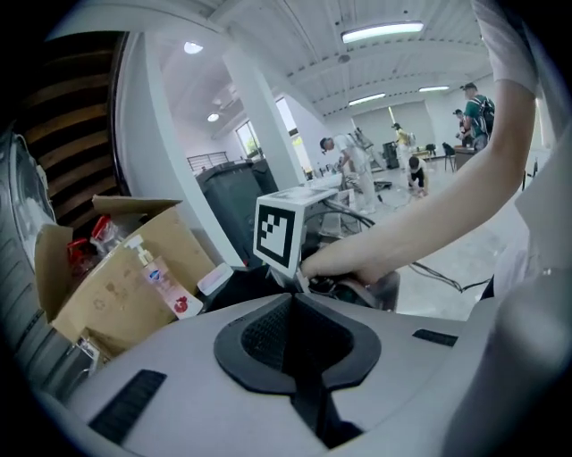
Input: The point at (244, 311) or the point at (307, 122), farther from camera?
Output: The point at (307, 122).
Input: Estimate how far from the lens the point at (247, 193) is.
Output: 42.5 in.
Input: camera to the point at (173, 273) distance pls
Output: 12.6 in.
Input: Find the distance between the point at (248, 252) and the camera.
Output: 40.2 in.
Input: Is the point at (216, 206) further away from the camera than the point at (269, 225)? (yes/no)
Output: Yes.
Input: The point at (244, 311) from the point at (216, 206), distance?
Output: 38.9 in.
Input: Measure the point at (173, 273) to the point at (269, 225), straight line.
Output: 15.9 in.
